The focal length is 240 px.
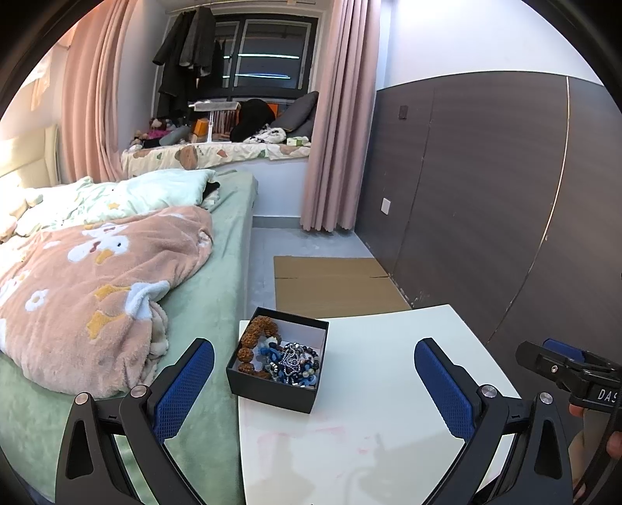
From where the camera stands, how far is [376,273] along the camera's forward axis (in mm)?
1427

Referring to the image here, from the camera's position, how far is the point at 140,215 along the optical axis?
0.62 m

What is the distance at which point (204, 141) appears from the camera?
148.6cm

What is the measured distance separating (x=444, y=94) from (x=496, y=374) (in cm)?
115.0

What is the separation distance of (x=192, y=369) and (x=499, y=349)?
0.90m

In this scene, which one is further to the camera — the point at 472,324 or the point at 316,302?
the point at 316,302

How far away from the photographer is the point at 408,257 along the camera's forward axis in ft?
3.96

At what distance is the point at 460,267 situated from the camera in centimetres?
83.8

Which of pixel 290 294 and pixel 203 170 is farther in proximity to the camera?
pixel 290 294

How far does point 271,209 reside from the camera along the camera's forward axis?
5.861ft

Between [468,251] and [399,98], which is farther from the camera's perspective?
[399,98]

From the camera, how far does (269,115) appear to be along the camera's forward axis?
5.978 feet

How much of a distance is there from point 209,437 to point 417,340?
36.0 centimetres

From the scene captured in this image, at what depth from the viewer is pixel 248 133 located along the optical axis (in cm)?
163.7

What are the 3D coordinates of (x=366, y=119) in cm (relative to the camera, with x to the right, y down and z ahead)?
(36.6, -104.2, 138.8)

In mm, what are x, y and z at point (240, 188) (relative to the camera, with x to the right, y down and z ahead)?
(-367, -414, 1120)

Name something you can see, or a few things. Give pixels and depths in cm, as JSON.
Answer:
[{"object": "white table", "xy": [389, 389], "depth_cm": 30.0}, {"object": "bed", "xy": [217, 285], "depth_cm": 46.5}]

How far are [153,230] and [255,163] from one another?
1.30 m
